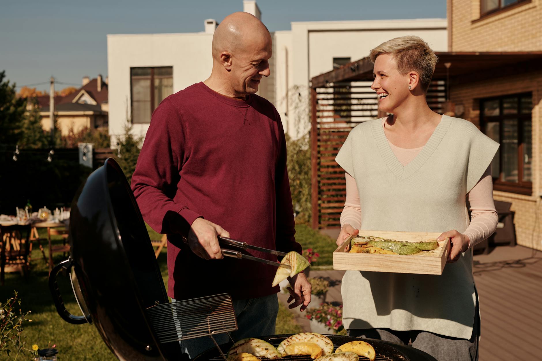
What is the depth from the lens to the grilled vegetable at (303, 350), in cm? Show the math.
Opposite edges: (285, 348), (322, 353)
Actual size parallel to the image plane ≈ 12.6 cm
Size in pixels = √((322 − 285)² + (353 − 348)²) = 37 px
Focal length ≈ 540 px
Distance from the camera = focal length × actual size / size in pixels = 540 × 12.6 / 37 = 183.9 cm
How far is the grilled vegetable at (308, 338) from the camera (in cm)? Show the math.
Opposite edges: (278, 345), (333, 345)
Actual size parallel to the image plane ≈ 19.3 cm
Size in pixels = 333 − 278 = 55 px
Distance from the camera = focal length × actual size / size in pixels = 540 × 19.3 / 55 = 189.5 cm
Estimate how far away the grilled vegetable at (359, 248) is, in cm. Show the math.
Opposite edges: (351, 246), (367, 246)
Actual size parallel to the image plane ≈ 6.3 cm
Size in pixels = 367 − 351 = 16 px
Distance from the camera = focal length × actual size / size in pixels = 540 × 6.3 / 16 = 212.6 cm
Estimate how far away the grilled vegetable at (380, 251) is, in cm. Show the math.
Opposite edges: (362, 252), (397, 254)
Actual size parallel to the image plane ≈ 13.4 cm
Size in pixels = √((397 − 362)² + (254 − 252)²) = 35 px
Distance from the camera = focal length × actual size / size in pixels = 540 × 13.4 / 35 = 206.7 cm
